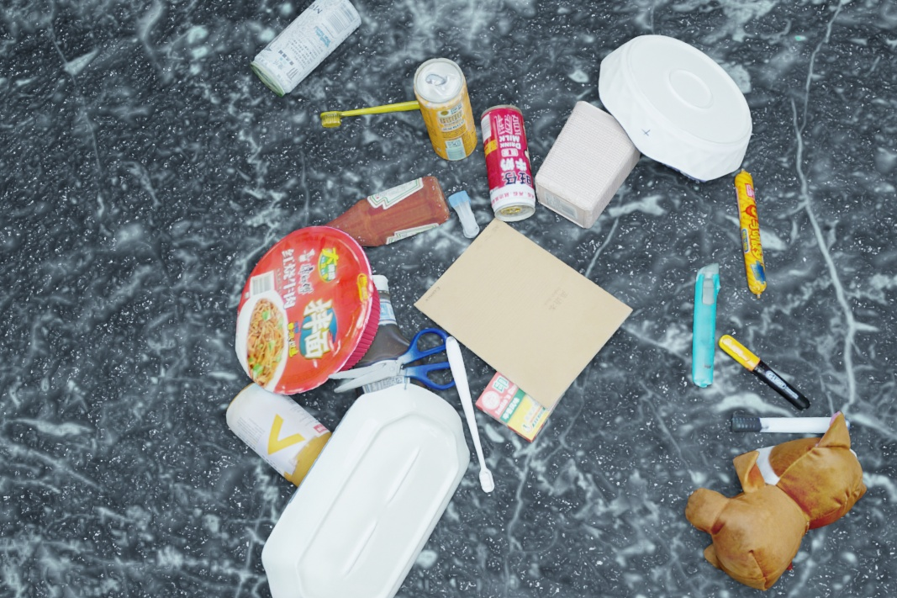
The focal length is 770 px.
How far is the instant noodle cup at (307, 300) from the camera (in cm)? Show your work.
Edges: (305, 227), (305, 392)
Real size ≈ 18.6 cm
Size in pixels = 392 - 227 = 165 px
Depth = focal length × real size / size in pixels = 770 × 18.6 / 165 = 86.8 cm
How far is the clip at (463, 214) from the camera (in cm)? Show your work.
Edges: (455, 193), (476, 236)
Real size ≈ 5.9 cm
Size in pixels = √((476 - 455)² + (236 - 193)²) = 48 px
Depth = focal length × real size / size in pixels = 770 × 5.9 / 48 = 94.6 cm
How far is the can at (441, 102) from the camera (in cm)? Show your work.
Edges: (434, 58), (455, 160)
Real size ≈ 12.3 cm
Size in pixels = √((455 - 434)² + (160 - 58)²) = 104 px
Depth = focal length × real size / size in pixels = 770 × 12.3 / 104 = 91.1 cm
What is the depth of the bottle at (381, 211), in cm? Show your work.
Edges: (329, 226), (441, 186)
Real size ≈ 14.2 cm
Size in pixels = √((441 - 329)² + (226 - 186)²) = 119 px
Depth = focal length × real size / size in pixels = 770 × 14.2 / 119 = 91.9 cm
